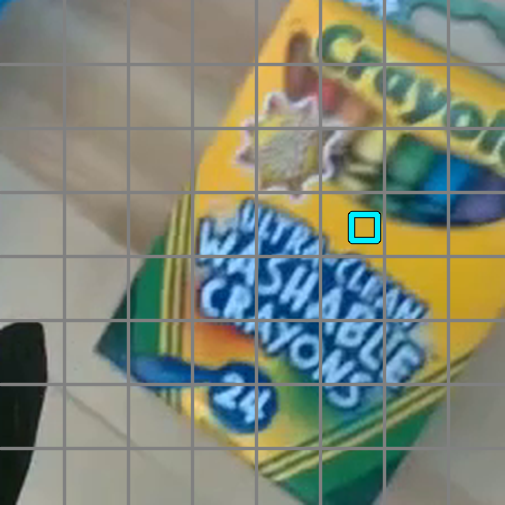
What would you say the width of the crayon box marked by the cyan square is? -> 70 mm
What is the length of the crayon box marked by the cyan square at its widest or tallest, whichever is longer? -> 119 mm
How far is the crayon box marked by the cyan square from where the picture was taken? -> 150 mm
